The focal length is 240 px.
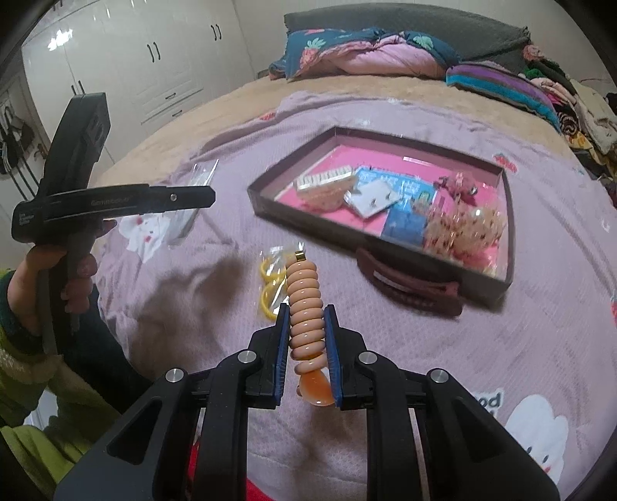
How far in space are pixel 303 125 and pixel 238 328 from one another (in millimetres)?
430

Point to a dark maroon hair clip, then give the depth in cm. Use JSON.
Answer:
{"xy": [408, 286], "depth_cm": 18.0}

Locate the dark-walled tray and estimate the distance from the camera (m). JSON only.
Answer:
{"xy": [332, 132], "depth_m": 0.382}

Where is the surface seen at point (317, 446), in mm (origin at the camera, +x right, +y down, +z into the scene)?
(8, 143, 131)

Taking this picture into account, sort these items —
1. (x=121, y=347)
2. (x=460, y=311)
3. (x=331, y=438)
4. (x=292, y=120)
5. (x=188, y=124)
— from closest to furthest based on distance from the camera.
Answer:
1. (x=331, y=438)
2. (x=460, y=311)
3. (x=121, y=347)
4. (x=292, y=120)
5. (x=188, y=124)

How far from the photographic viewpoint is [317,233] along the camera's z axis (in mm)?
249

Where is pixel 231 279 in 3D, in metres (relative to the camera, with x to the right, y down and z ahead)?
(-0.079, 0.028, 0.241)

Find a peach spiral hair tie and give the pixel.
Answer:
(304, 308)

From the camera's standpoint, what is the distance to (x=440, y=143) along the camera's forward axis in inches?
14.06

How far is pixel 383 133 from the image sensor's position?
1.120 ft

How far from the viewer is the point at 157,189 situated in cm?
13.8

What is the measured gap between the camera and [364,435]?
13.0 cm

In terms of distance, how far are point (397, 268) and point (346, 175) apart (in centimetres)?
12.1

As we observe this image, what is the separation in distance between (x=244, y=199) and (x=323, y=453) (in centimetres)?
32.0

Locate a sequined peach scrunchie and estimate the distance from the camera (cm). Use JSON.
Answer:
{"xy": [466, 226], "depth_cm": 19.5}

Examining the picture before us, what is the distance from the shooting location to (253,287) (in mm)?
231

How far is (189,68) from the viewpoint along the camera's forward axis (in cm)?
159.9

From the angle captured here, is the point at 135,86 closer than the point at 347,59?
No

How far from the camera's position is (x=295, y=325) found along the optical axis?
10.9cm

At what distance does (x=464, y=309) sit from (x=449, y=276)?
3.5cm

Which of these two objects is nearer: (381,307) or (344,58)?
(381,307)

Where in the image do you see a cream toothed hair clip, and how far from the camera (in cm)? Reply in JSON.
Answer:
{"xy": [324, 179], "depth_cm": 26.3}
